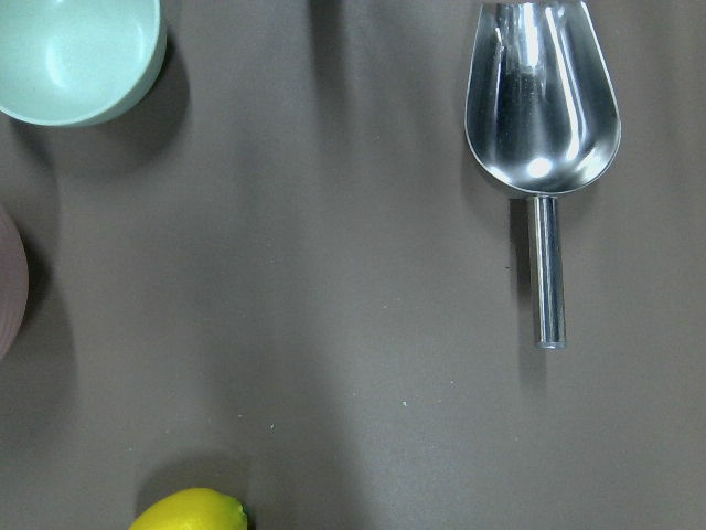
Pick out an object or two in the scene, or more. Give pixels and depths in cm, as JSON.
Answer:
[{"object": "metal scoop", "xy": [541, 99], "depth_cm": 33.5}, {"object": "pale green bowl", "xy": [77, 56], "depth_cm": 36.6}]

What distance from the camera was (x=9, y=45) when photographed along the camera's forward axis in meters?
0.344

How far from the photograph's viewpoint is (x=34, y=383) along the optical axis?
0.374 m

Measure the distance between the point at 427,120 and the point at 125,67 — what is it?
220 millimetres

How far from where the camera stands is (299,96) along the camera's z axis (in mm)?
366

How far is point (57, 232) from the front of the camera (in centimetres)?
37.3

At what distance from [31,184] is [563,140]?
0.375 m

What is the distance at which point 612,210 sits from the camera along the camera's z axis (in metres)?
0.358

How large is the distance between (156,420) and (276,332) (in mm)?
109

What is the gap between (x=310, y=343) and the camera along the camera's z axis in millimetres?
367

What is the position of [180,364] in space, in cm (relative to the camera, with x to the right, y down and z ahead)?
(-12.6, 7.4, 37.1)

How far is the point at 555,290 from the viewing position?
30.9 cm

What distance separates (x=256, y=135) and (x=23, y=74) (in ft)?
0.530

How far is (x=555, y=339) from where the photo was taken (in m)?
0.305

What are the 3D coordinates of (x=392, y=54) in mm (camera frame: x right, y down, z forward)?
(27, -149, 363)
